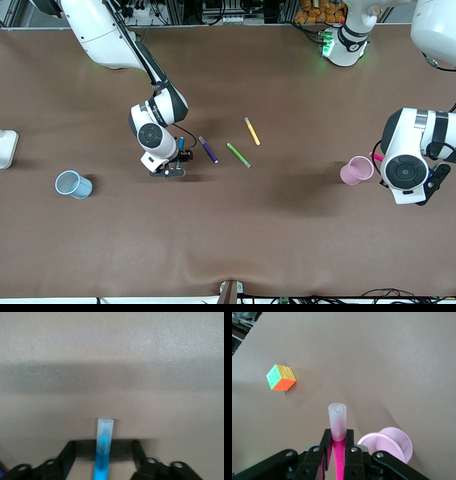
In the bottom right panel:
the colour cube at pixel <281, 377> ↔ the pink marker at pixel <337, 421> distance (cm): 38
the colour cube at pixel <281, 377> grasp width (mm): 96
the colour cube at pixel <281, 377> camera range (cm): 47
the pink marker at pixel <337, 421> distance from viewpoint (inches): 5
